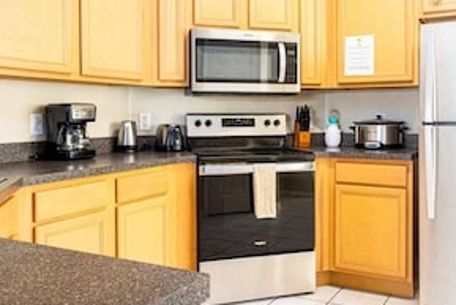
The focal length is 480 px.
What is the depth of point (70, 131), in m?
2.668
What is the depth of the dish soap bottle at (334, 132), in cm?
347.7
